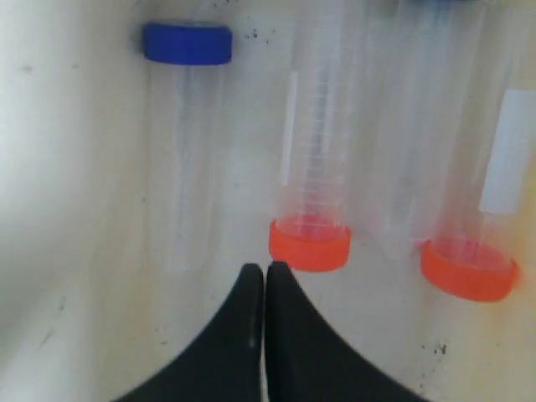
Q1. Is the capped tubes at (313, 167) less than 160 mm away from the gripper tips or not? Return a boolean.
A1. true

